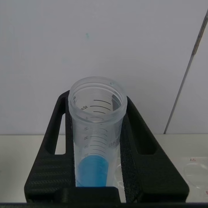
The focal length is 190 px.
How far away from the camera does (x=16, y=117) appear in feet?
1.00

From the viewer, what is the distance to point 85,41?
0.23 meters

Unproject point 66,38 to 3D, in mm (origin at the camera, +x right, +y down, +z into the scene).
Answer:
(-47, -81, 225)

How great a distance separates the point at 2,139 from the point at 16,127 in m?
0.04

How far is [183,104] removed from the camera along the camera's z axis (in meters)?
0.31

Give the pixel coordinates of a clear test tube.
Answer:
[96, 127]

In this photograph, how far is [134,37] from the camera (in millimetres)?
234

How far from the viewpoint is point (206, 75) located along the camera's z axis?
0.924 ft

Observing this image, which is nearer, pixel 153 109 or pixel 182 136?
pixel 153 109

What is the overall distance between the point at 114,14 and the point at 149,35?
0.168 ft

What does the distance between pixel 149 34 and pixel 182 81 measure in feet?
0.30

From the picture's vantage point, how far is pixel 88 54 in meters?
0.24

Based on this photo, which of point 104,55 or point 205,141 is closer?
point 104,55

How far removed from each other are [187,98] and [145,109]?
0.214 ft

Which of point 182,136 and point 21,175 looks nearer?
point 21,175

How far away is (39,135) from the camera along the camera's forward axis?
0.34 m

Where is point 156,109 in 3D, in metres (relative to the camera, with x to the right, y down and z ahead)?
(0.083, 0.009, 0.316)

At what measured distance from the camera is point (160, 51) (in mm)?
251
